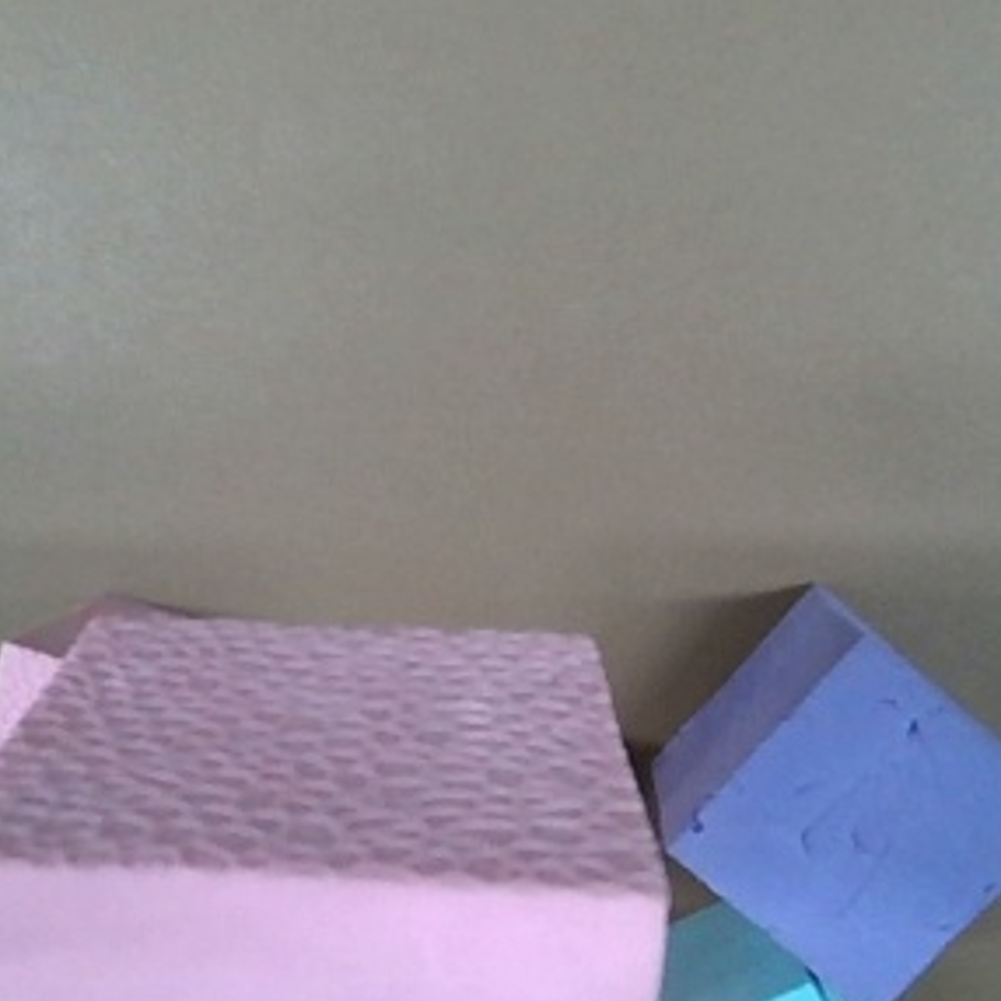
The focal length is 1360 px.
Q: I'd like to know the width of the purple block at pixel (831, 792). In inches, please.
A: Approximately 2.8 inches.
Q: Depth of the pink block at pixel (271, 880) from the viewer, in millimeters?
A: Around 104 millimeters.
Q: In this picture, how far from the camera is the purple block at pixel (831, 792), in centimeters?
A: The camera is 28.1 centimeters from the purple block at pixel (831, 792).
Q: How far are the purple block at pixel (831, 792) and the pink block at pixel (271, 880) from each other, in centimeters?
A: About 20.4 centimeters apart.
